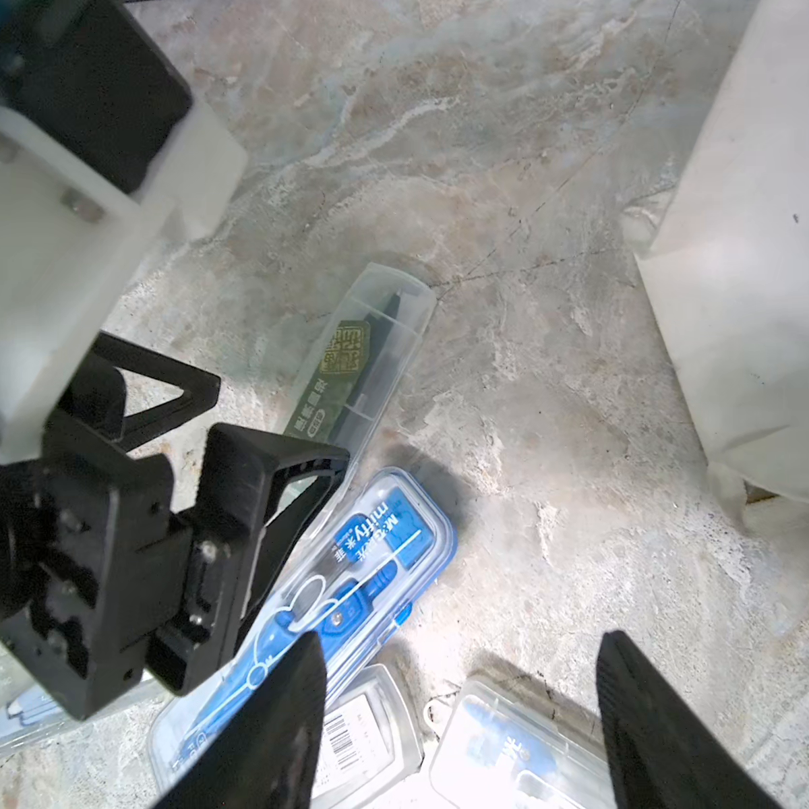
For the barcode label at (354, 754), what's the left/right correction for the gripper? Report lengths in cm. 4.4 cm to the left
remaining fingertip advance to the barcode label at (354, 754)? Report lengths in cm. 5.3 cm
